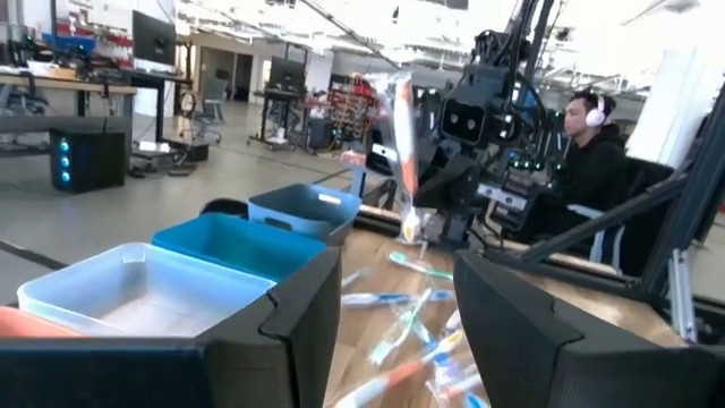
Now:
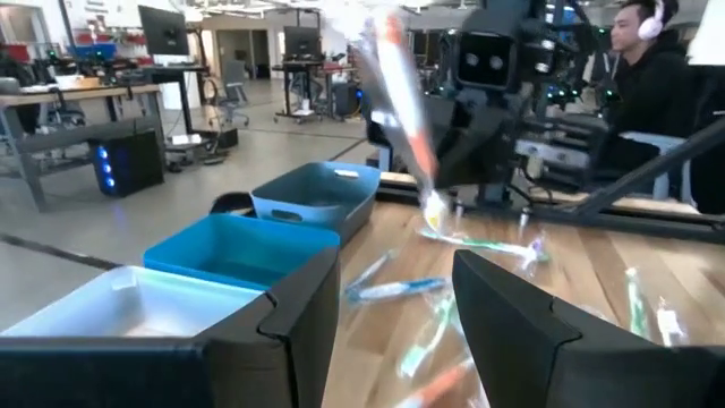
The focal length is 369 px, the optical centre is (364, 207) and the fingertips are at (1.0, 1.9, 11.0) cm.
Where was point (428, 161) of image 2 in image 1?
[413, 184]
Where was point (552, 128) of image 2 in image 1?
[505, 179]
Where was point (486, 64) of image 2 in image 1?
[464, 124]
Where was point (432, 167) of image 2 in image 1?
[414, 189]
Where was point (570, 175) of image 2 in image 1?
[513, 215]
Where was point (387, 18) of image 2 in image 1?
[404, 84]
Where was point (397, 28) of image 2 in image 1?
[408, 91]
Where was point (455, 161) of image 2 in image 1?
[431, 188]
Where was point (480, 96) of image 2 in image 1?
[456, 146]
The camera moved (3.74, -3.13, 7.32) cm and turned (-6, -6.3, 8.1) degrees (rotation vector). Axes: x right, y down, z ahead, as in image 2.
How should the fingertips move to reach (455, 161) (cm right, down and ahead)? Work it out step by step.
Same point in image 1: (431, 188)
Lens distortion: small
Without the rotation = (431, 188) rotated by (6, 6.3, -8.1) degrees = (469, 135)
Parallax in y = 135 - 161 = -26 px
Pixels from centre = 135 - 207 = -72 px
Depth = (focal length * move down - pixels from centre * move ahead) / parallax = (369 * (-3.13) - (-72) * 7.32) / (-26) = (-1154.97 - (-527.04)) / (-26) = -627.93 / (-26) = 24.2 cm
Right of the camera = (x - centre x) * depth / focal length = (455 - 364) * 24.2 / 369 = 6.0 cm
Down from the camera = (y - centre y) * depth / focal length = (161 - 207) * 24.2 / 369 = -3.0 cm
Offset = (right, down, depth) - fingertips = (6.0, -3.0, 24.2) - (1.0, 1.9, 11.0) = (5.0, -4.9, 13.2) cm
Between the fingers? no
